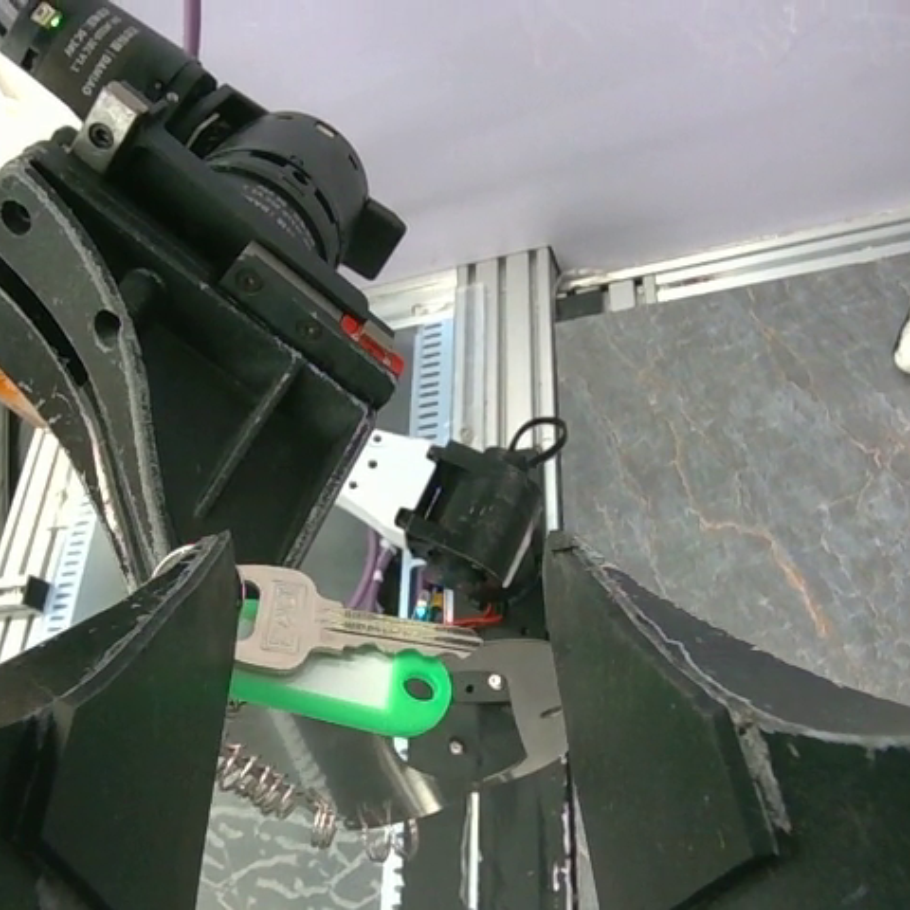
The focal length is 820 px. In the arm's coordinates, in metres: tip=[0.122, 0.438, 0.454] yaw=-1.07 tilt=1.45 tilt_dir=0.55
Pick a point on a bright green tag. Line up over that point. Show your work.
Bright green tag: at (363, 692)
Spot straight below the gripper: (661, 835)
Error right in the image ≈ -0.010 m
Error up in the image ≈ -0.022 m, ignoring height (the point only appears above the landing spot because of the viewpoint)
Image right, in the arm's axes = (cos(yaw), sin(yaw)) = (cos(-1.07), sin(-1.07)) = (0.480, -0.877)
Image up, in the arm's axes = (-sin(yaw), cos(yaw)) = (0.877, 0.480)
Move = error right × image right + error up × image up = -0.010 × (0.480, -0.877) + (-0.022) × (0.877, 0.480) = (-0.024, -0.002) m
New position = tip + move = (0.122, 0.438) + (-0.024, -0.002) = (0.098, 0.436) m
Length of the move = √((-0.024)² + (-0.002)²) = 0.024 m
Already lined up (within 0.02 m)? 0.024 ≥ 0.02, so no
